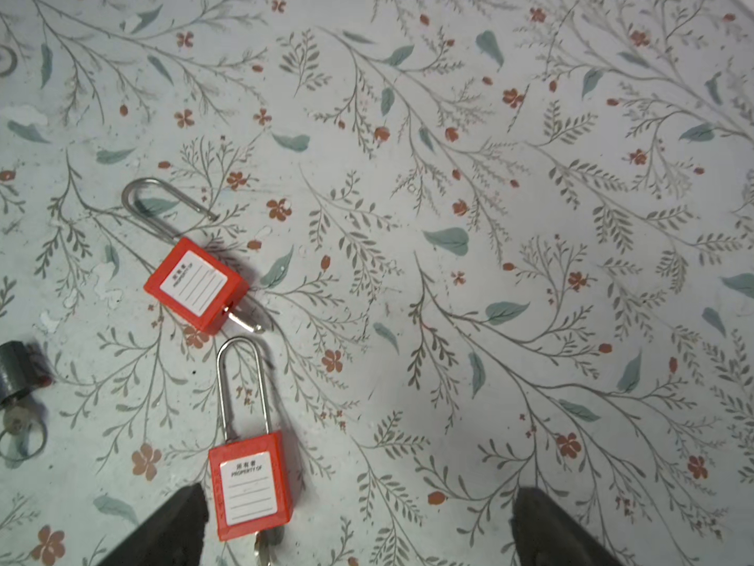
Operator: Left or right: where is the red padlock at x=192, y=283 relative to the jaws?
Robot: left
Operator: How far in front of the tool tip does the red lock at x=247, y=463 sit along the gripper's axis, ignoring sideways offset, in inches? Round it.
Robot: 3 in
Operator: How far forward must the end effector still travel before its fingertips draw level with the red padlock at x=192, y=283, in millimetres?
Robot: 134 mm
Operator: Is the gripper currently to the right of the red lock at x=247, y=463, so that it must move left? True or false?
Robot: true
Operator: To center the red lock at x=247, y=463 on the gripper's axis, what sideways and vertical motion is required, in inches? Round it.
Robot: left 2 in; down 3 in
